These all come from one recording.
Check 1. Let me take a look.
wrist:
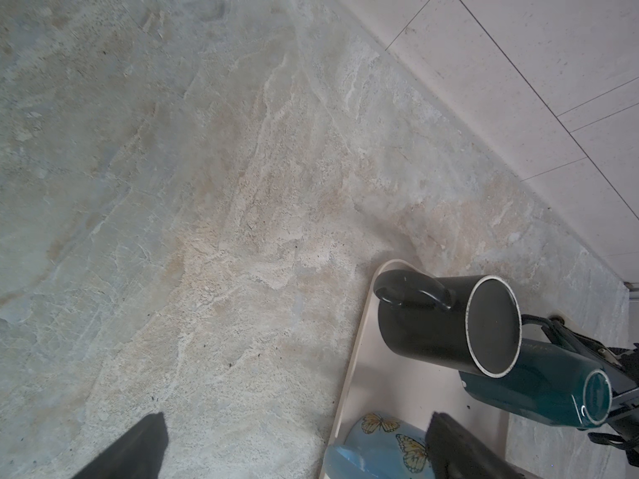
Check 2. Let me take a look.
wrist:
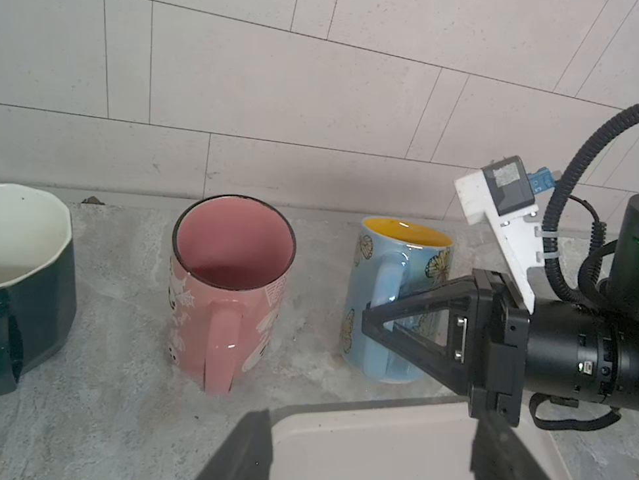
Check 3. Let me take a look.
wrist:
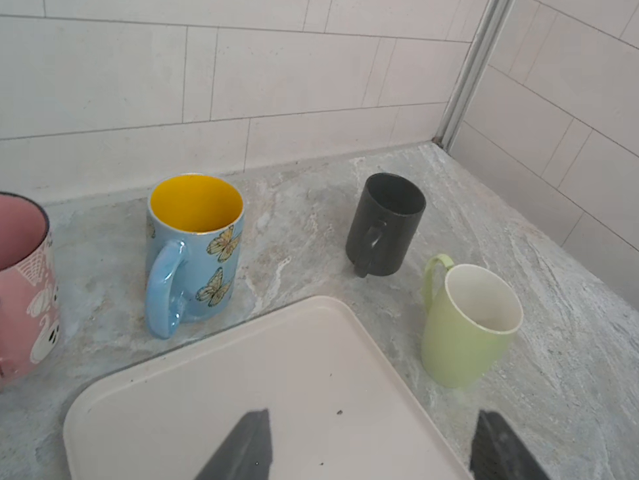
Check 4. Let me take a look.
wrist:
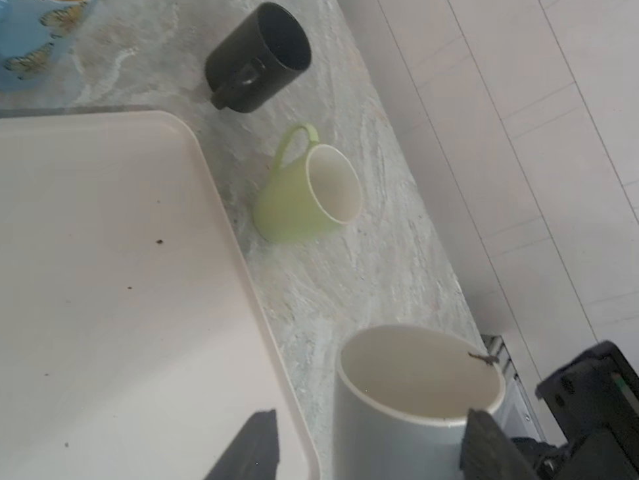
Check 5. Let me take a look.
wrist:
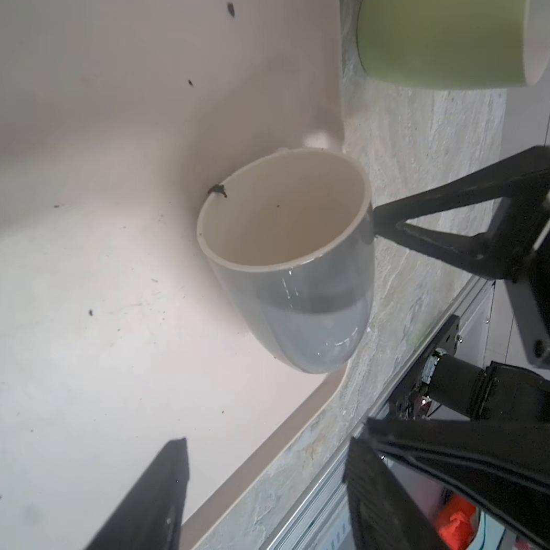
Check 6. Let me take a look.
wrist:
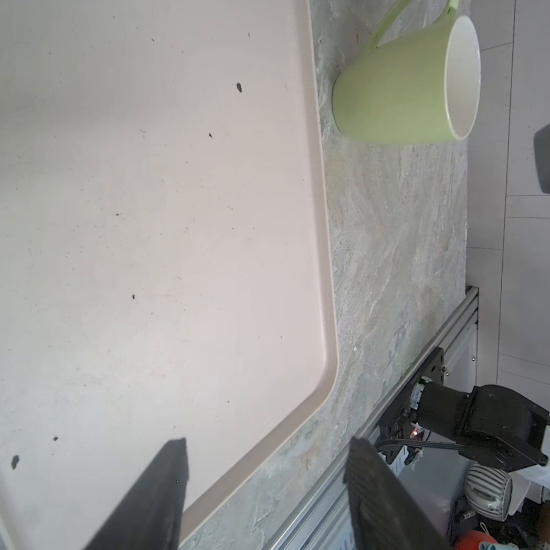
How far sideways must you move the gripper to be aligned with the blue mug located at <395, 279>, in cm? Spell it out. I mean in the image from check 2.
Right: two centimetres.

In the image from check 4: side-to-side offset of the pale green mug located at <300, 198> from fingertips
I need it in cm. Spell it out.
Left: six centimetres.

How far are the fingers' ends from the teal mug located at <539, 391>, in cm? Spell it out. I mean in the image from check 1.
Thirty-two centimetres.

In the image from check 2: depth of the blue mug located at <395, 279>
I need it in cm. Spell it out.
Thirty-two centimetres.

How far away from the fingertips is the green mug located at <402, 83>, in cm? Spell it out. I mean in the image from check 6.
Twenty-seven centimetres.

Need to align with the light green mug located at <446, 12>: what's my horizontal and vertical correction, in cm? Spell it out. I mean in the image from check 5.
Right: ten centimetres, up: eleven centimetres.

